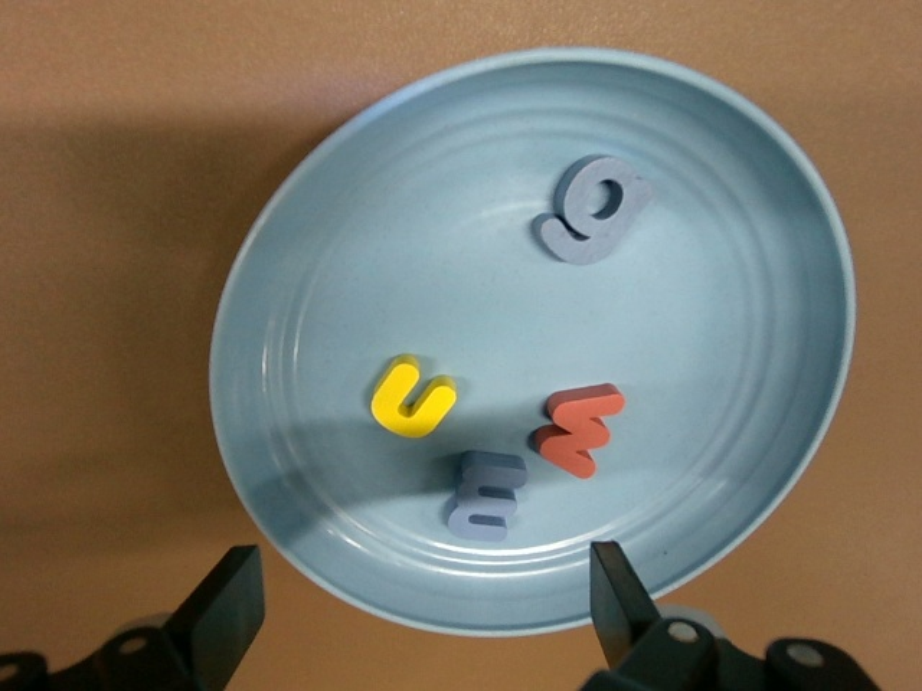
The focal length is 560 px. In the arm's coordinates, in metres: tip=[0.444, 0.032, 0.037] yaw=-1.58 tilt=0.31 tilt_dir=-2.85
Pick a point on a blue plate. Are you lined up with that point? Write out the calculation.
Blue plate: at (749, 375)
Going straight down, the gripper lands at: (421, 470)
Gap right in the picture ≈ 0.117 m
Gap up in the picture ≈ 0.032 m
Picture right, in the arm's axes = (cos(yaw), sin(yaw)) = (cos(-1.58), sin(-1.58)) = (-0.009, -1.000)
Picture up, in the arm's axes = (-sin(yaw), cos(yaw)) = (1.000, -0.009)
Move = gap right × picture right + gap up × picture up = 0.117 × (-0.009, -1.000) + 0.032 × (1.000, -0.009) = (0.031, -0.117) m
Goal = tip + move = (0.444, 0.032) + (0.031, -0.117) = (0.475, -0.085) m
Length of the move = √(0.031² + (-0.117)²) = 0.121 m
Lined up (within 0.02 m)? 0.121 ≥ 0.02, so no
